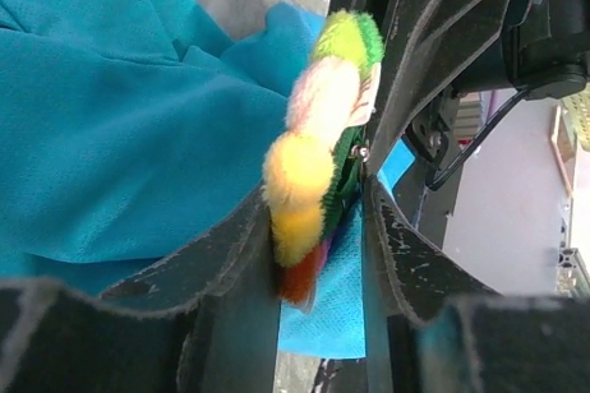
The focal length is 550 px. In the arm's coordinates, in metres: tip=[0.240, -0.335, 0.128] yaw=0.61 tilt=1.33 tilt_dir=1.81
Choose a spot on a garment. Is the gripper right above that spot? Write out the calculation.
Garment: pixel (40, 143)
Spot straight below the gripper: (205, 199)
Gap right in the image ~ -0.044 m
Gap up in the image ~ 0.012 m
Image right, in the arm's axes = (cos(yaw), sin(yaw)) = (cos(0.61), sin(0.61)) = (0.820, 0.573)
Image up, in the arm's axes = (-sin(yaw), cos(yaw)) = (-0.573, 0.820)
Move = gap right * image right + gap up * image up = -0.044 * (0.820, 0.573) + 0.012 * (-0.573, 0.820) = (-0.043, -0.015) m
Goal = tip + move = (0.240, -0.335) + (-0.043, -0.015) = (0.197, -0.350) m
Distance to move = sqrt((-0.043)**2 + (-0.015)**2) = 0.046 m
Lined up (within 0.02 m)? 0.046 >= 0.02, so no
